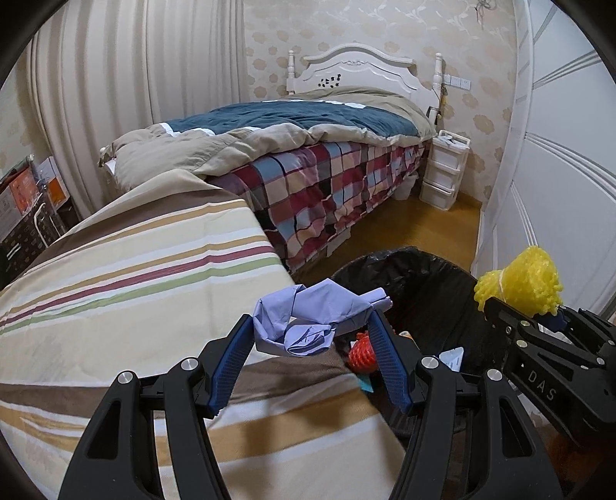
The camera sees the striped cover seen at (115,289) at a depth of 7 inches.
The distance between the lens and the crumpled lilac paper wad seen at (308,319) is 4 inches.
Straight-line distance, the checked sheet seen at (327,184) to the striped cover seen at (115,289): 25 inches.
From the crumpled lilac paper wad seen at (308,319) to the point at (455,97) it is 83 inches.
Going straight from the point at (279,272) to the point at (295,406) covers 5 inches.
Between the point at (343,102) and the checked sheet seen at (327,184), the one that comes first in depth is the checked sheet seen at (327,184).
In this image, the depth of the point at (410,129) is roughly 42 inches.
